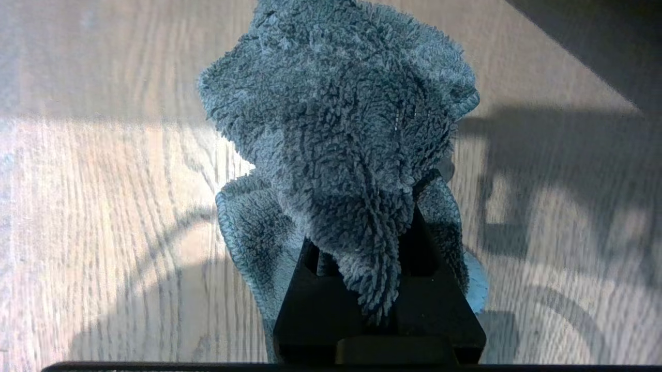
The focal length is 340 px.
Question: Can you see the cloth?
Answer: yes

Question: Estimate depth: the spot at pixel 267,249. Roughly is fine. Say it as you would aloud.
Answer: twelve centimetres

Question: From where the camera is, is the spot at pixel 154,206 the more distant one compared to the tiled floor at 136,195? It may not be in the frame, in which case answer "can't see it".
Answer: can't see it

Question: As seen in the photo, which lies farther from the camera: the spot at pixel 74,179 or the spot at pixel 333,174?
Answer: the spot at pixel 74,179

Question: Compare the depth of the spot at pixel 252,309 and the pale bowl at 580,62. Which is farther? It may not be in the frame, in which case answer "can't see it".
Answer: can't see it

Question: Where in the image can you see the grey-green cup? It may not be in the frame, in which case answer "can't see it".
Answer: can't see it

